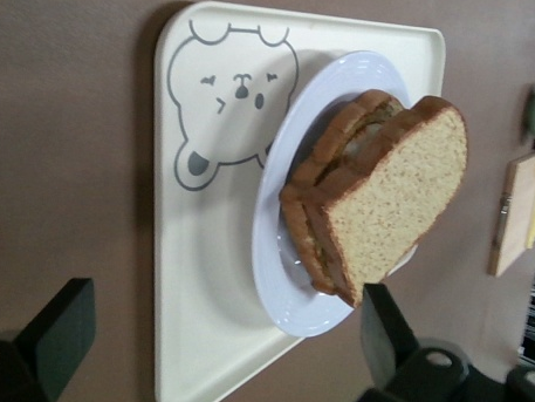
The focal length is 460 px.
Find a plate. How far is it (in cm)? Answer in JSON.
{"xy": [304, 312], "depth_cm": 33.5}
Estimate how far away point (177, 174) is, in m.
0.265
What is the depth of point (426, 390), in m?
0.095
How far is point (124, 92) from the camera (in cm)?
23.2
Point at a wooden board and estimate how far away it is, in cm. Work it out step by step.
Position in the image: (526, 188)
Edges: (511, 264), (532, 154)
Apparent size = sqrt((532 - 511)^2 + (264 - 154)^2) = 112 px
Real size: about 24.7 cm
Distance from the camera = focal length * real size / apparent size = 460 * 24.7 / 112 = 101.4 cm
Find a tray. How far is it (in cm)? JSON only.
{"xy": [234, 65], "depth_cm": 28.3}
